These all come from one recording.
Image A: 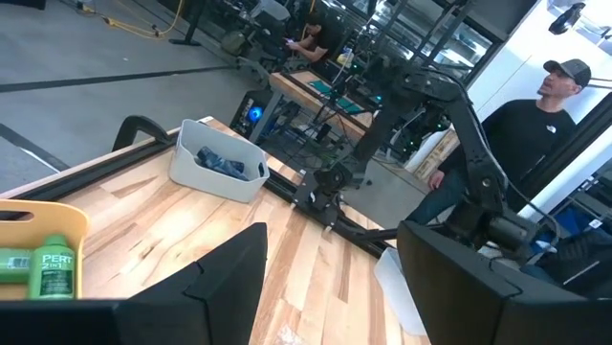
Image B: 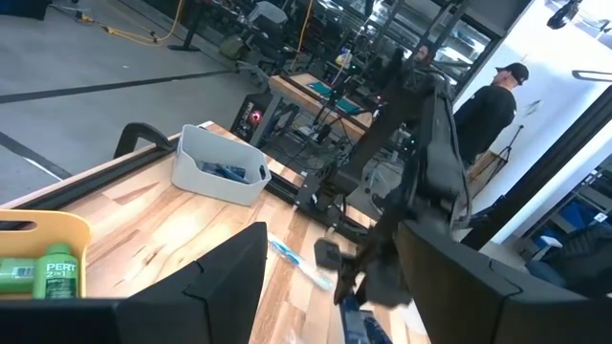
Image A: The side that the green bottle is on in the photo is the left.
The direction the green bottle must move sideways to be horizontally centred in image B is right.
